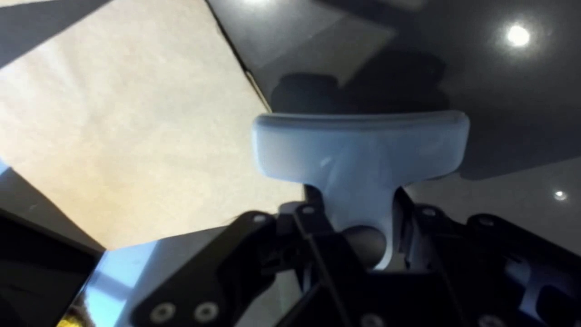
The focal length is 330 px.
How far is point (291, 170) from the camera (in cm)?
14.6
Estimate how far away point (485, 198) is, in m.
0.18
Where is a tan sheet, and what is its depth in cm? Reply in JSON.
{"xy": [130, 102], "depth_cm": 16.7}
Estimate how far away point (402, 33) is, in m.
0.13
